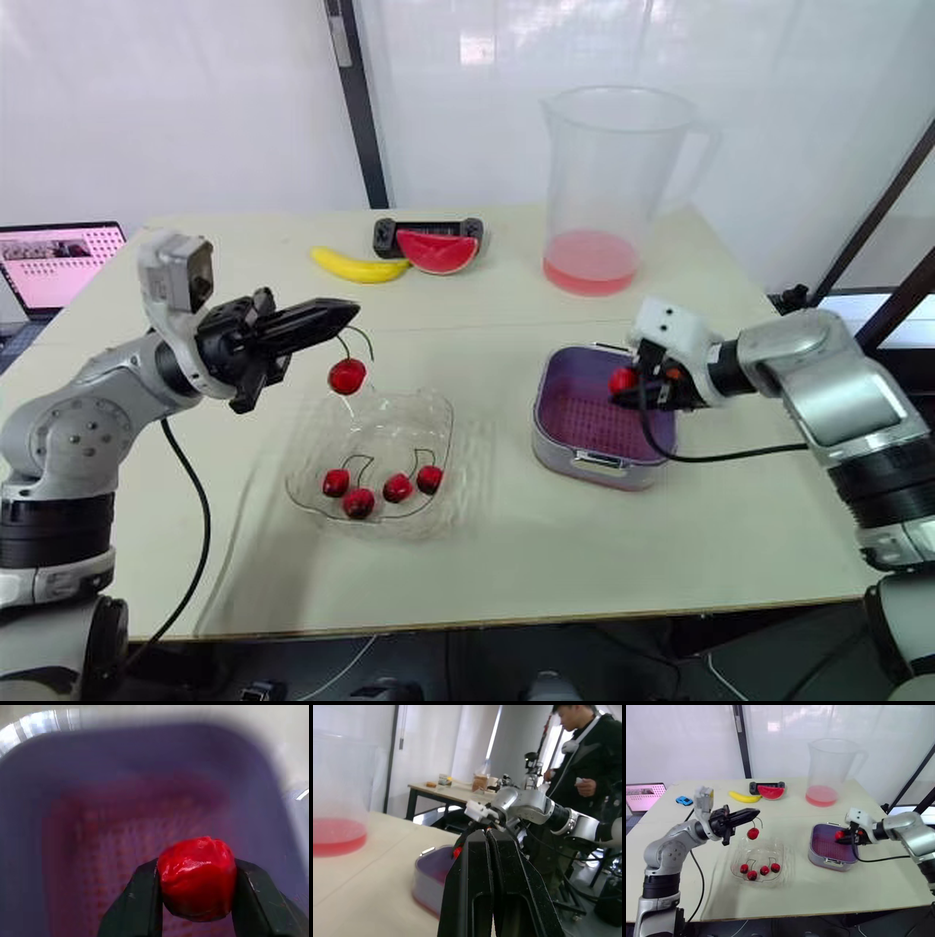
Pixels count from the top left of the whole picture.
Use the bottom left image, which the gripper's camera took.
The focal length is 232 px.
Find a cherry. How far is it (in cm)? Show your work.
Location: (197, 874)
Edge pixels: (191, 839), (206, 921)
Apparent size = sqrt((206 - 191)^2 + (921 - 839)^2) = 83 px
True size ≈ 2.8 cm
Depth = focal length * true size / apparent size = 232 * 2.8 / 83 = 7.8 cm
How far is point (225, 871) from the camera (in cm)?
7.3
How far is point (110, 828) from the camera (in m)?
0.17
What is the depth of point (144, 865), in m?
0.08
